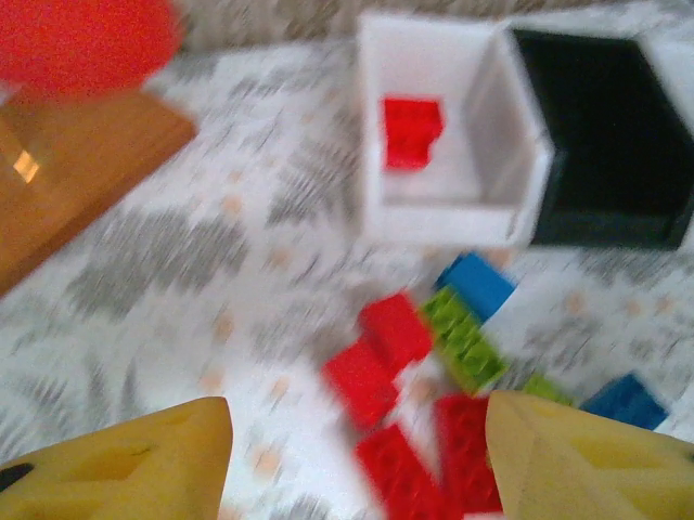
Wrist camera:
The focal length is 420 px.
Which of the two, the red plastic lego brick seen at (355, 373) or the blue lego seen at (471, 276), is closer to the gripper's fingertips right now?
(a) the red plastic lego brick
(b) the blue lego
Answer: a
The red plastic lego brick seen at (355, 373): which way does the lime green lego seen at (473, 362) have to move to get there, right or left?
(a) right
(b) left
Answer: b
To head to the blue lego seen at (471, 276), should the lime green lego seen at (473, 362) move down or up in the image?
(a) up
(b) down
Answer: a
